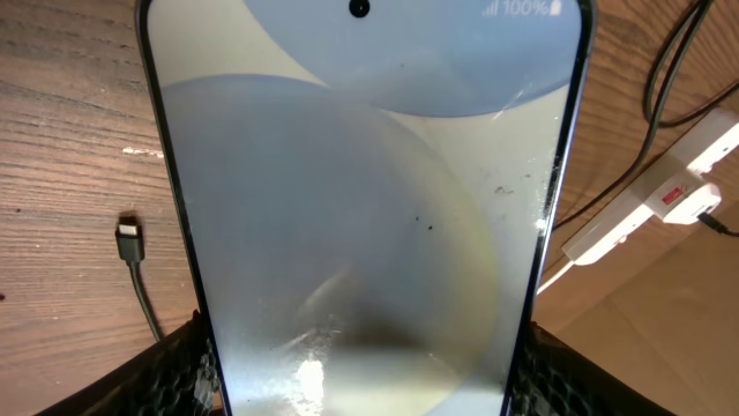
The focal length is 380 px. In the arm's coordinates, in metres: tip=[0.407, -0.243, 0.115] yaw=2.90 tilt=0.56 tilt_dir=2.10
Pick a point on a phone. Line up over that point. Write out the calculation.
Phone: pixel (365, 117)
Spot straight below the gripper: (366, 341)
Gap right in the picture: about 0.007 m
Gap up in the picture: about 0.056 m
Picture right, in the arm's axes = (cos(yaw), sin(yaw)) = (cos(2.90), sin(2.90)) = (-0.971, 0.239)
Picture up, in the arm's axes = (-sin(yaw), cos(yaw)) = (-0.239, -0.971)
Move = gap right * picture right + gap up * picture up = 0.007 * (-0.971, 0.239) + 0.056 * (-0.239, -0.971) = (-0.020, -0.053) m
Target = tip + move = (0.407, -0.243) + (-0.020, -0.053) = (0.387, -0.296) m
Distance to move = sqrt((-0.020)^2 + (-0.053)^2) = 0.057 m
Lined up before the move (within 0.02 m)? 0.057 >= 0.02, so no
